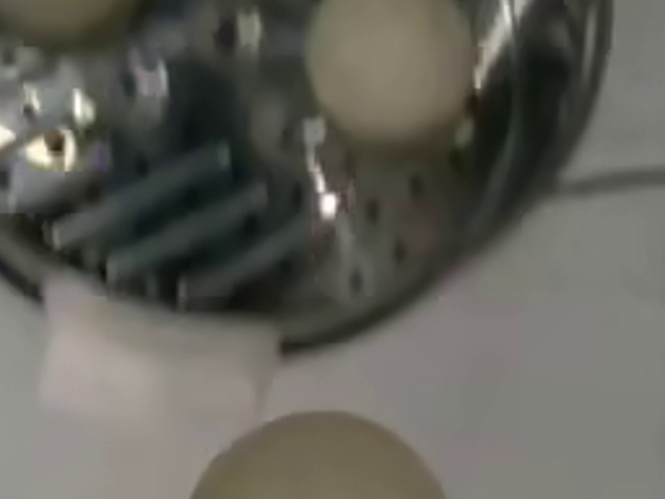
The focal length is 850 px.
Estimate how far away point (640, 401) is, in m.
0.549
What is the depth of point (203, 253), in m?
0.365
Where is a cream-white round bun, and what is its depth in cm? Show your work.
Pixel: (390, 37)
Edge pixels: (307, 55), (474, 55)
Apparent span = 474 − 307 = 167 px
True span ≈ 7.1 cm
Depth = focal length × true span / apparent span = 850 × 7.1 / 167 = 36.1 cm
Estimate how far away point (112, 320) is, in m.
0.294
